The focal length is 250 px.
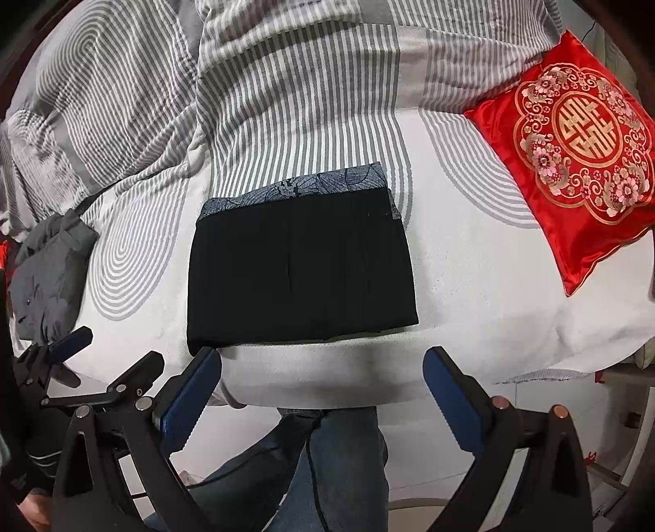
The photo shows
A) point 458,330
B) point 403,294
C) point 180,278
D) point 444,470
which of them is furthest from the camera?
point 444,470

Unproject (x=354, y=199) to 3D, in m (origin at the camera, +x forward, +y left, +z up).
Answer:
(0.271, -0.034, 0.085)

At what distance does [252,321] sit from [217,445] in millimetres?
902

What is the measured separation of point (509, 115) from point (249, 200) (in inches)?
18.21

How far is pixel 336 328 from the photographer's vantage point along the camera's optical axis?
244 mm

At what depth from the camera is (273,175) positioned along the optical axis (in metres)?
0.386

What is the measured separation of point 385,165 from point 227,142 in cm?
29.5

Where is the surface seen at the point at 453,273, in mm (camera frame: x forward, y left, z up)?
(303, -170, 4)

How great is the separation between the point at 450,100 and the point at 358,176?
312 millimetres

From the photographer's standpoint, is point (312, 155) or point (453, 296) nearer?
point (453, 296)

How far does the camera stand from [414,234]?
0.326 meters

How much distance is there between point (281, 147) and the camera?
1.324ft

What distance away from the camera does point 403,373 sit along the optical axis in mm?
298

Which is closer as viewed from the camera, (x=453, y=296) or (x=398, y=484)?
(x=453, y=296)

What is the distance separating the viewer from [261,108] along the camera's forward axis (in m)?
0.364

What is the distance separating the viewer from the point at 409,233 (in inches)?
12.88

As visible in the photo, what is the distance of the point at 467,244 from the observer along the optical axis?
308 mm

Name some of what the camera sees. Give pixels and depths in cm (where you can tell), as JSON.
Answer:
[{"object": "red cushion", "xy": [573, 151]}, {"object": "grey-striped quilt", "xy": [295, 82], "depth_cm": 32.9}]
